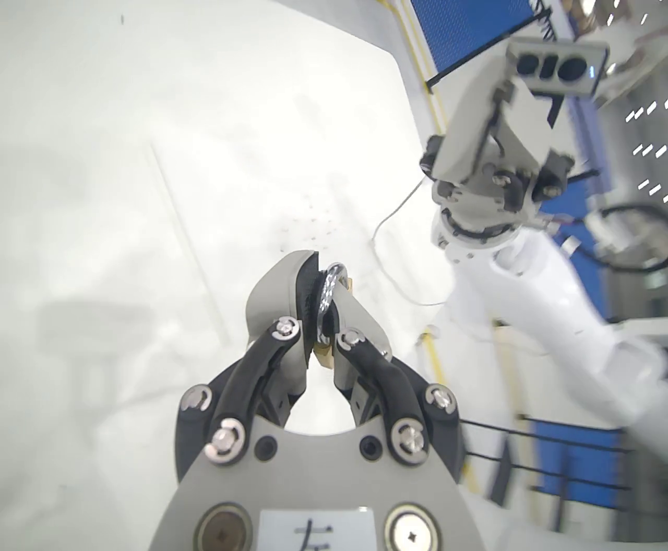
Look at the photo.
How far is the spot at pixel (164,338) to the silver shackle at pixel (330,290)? approx. 17.5 cm
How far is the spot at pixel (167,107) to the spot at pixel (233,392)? approx. 26.5 cm
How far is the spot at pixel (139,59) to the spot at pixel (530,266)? approx. 44.4 cm
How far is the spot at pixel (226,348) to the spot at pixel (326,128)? approx. 32.5 cm
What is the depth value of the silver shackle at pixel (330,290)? approx. 10.7 cm
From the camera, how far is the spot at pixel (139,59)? approx. 20.2 cm
